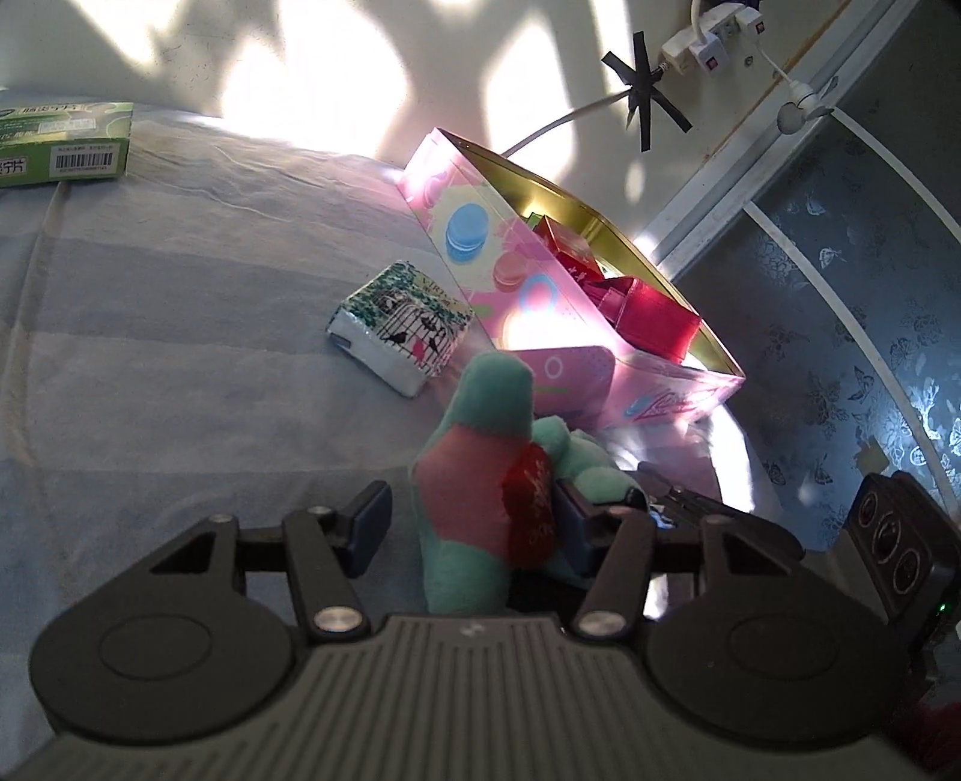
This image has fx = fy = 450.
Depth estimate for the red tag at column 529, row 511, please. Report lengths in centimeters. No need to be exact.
13 cm.
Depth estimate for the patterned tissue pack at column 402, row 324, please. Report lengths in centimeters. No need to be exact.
21 cm.
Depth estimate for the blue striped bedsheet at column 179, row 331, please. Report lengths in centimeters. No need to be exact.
16 cm.
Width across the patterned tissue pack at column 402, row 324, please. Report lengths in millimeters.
57 mm.
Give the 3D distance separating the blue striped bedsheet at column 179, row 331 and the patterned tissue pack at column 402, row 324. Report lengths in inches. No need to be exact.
4 in.
